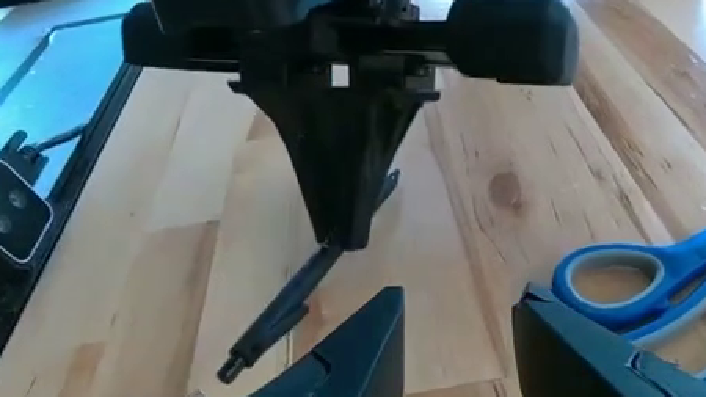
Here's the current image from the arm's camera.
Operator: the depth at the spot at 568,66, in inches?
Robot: 7.2 inches
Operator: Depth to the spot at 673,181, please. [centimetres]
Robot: 23.9 centimetres
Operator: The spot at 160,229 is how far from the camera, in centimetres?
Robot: 29.2 centimetres
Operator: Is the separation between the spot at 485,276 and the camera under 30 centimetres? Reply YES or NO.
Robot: YES
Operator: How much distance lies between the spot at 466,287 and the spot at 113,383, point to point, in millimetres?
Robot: 154 millimetres
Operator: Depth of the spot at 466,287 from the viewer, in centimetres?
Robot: 21.9 centimetres
